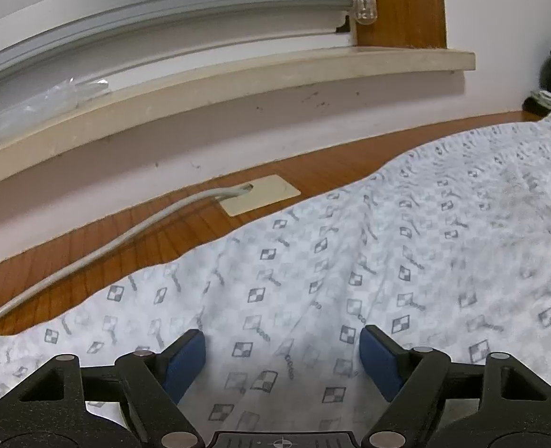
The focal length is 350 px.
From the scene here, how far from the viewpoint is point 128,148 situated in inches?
12.59

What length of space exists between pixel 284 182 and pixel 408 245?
0.527 feet

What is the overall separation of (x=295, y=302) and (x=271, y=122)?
9.75 inches

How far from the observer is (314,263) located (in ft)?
0.672

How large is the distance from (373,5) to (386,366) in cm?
45.9

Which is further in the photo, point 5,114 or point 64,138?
point 5,114

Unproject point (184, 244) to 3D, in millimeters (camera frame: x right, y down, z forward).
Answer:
(-70, 15, 269)

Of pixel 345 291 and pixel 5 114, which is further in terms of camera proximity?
pixel 5 114

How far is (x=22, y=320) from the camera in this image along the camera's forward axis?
0.684ft

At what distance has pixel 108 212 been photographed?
33.3 cm

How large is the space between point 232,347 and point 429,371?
0.098 meters

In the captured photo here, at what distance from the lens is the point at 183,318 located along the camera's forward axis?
180 mm

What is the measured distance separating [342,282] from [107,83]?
32.4 centimetres

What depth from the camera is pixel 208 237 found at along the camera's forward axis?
27.2 centimetres

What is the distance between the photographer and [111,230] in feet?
1.007

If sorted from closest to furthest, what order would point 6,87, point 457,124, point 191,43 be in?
point 6,87
point 191,43
point 457,124

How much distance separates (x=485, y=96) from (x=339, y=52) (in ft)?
1.089

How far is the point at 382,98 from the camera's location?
1.396 ft

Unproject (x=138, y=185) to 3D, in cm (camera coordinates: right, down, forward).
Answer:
(-13.7, -4.0, 33.8)

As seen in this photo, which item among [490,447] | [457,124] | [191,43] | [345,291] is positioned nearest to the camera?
[490,447]

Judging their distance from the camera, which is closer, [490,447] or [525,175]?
[490,447]

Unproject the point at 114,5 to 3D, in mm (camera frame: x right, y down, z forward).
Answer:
(-173, -236, 301)

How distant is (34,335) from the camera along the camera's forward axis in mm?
174
